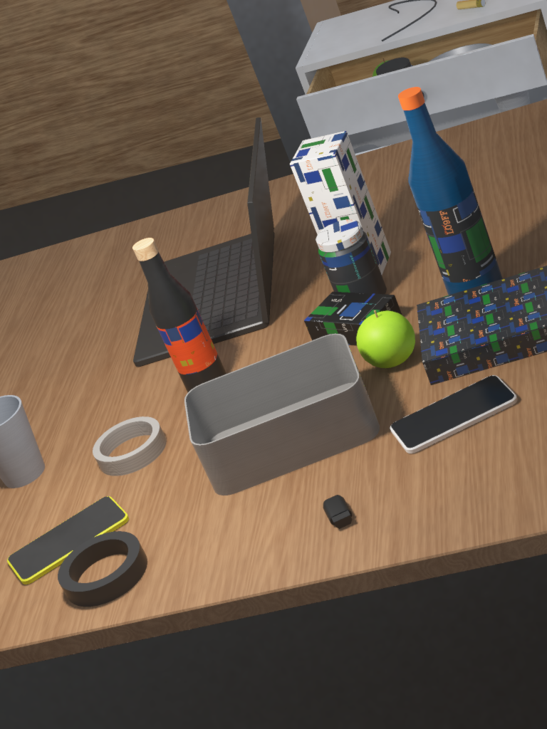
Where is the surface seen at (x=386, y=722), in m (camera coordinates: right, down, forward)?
(0.193, 0.613, 2.560)

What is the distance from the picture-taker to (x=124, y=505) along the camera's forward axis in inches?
74.35

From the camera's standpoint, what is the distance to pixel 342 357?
1914mm

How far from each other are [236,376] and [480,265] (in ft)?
1.16

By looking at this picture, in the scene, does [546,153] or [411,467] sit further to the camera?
[546,153]

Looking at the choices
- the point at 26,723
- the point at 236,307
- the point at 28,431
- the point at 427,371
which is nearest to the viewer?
the point at 427,371

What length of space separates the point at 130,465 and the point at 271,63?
1977 mm

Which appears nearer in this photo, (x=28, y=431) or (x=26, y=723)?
(x=28, y=431)

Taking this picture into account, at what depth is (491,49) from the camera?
3.14 metres

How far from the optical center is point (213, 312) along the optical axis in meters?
2.22

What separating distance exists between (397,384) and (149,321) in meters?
0.52

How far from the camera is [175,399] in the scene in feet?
6.79

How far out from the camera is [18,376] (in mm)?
2308

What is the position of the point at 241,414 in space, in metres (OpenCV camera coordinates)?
(-0.042, 0.065, 1.939)

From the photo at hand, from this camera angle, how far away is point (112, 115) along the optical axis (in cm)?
508.5

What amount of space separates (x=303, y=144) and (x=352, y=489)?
1.968 ft

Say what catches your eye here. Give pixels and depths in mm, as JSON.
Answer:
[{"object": "bottle", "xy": [178, 320], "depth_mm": 1987}]

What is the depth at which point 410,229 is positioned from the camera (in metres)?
2.25
